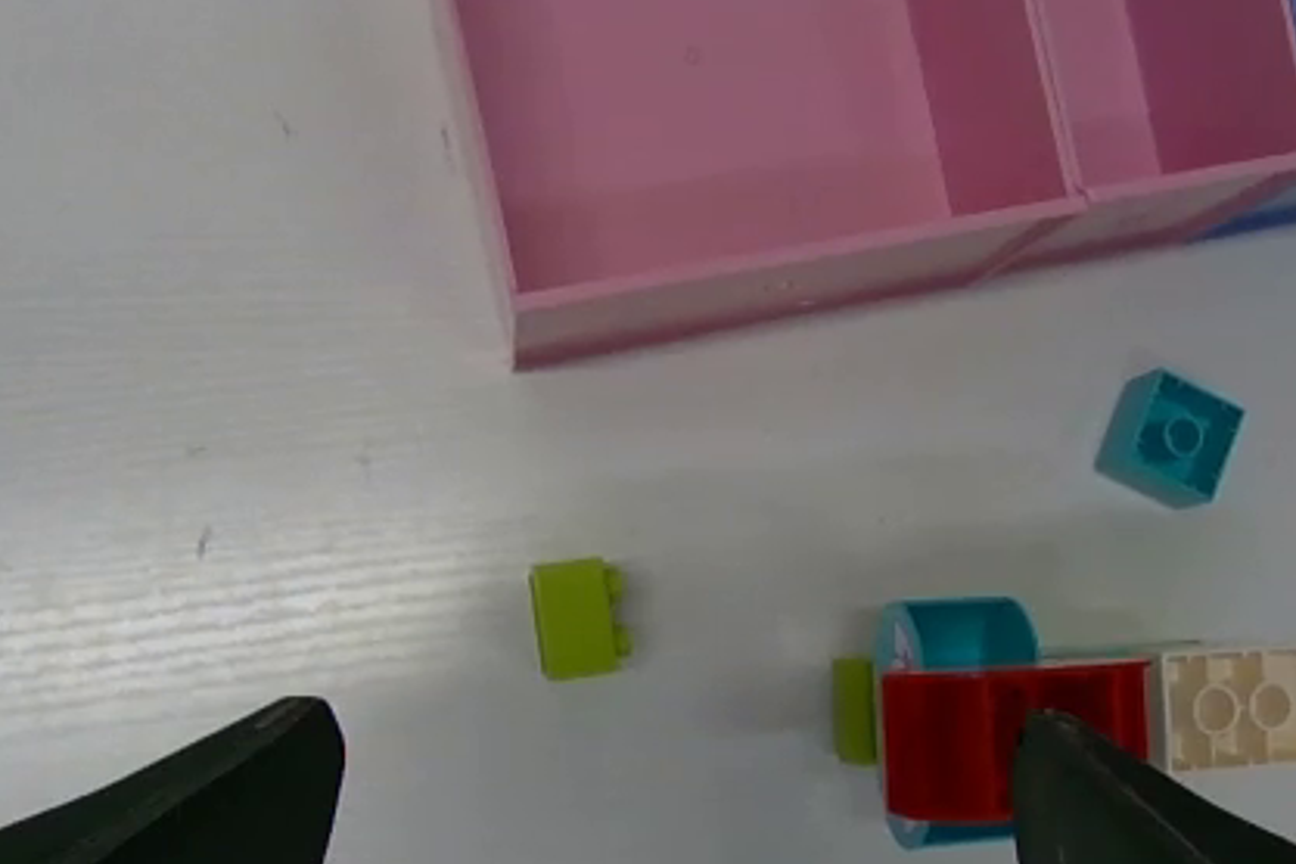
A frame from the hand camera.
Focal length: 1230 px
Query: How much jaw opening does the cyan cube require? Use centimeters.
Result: The cyan cube: about 3.8 centimeters.
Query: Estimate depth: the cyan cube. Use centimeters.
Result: The depth is 37.3 centimeters.
